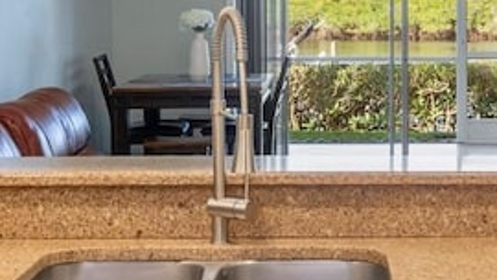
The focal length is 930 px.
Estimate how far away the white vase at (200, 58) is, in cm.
602.0
